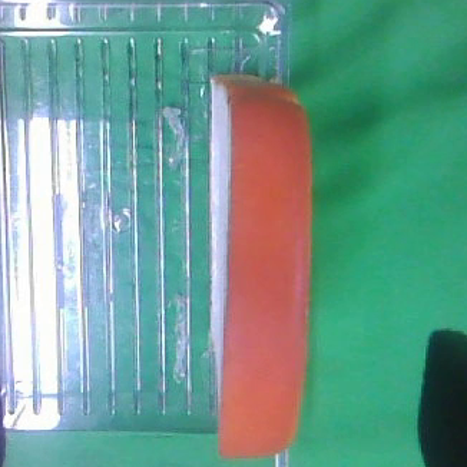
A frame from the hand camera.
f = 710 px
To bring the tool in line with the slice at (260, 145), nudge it right.
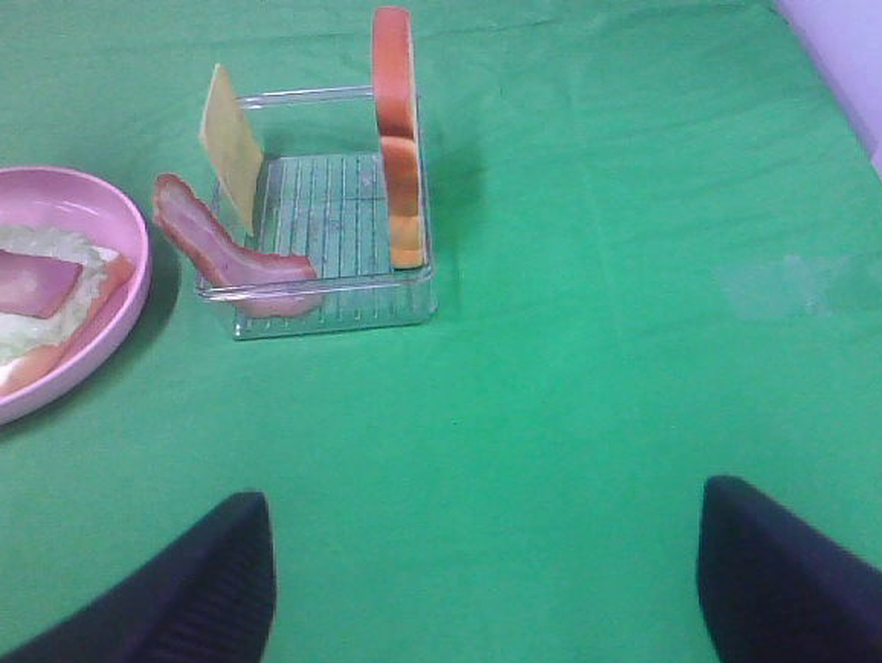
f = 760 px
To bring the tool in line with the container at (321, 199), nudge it left.
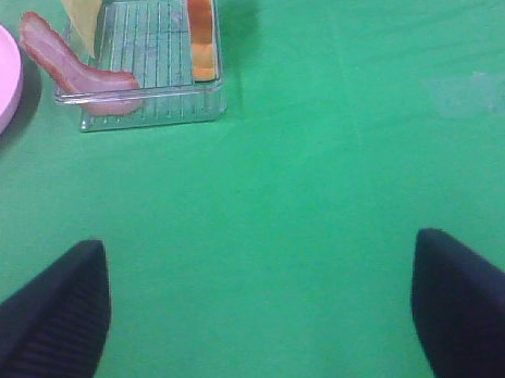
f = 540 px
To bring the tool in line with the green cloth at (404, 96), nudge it right.
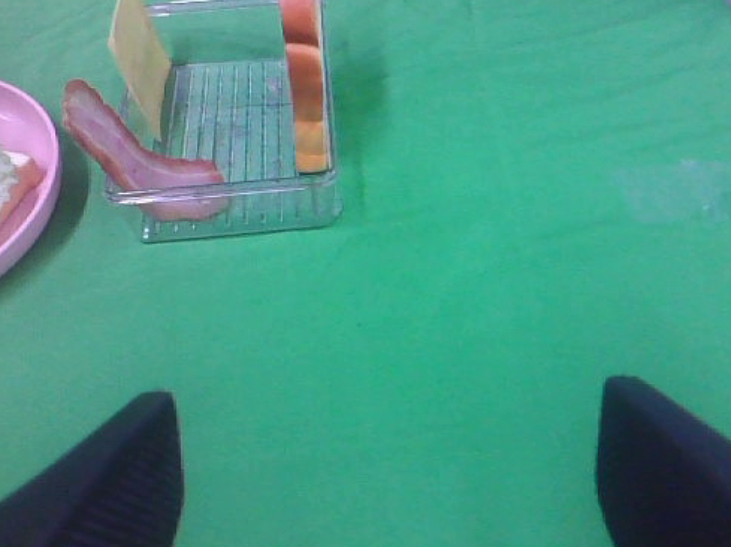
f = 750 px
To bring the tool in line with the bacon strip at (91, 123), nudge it left.
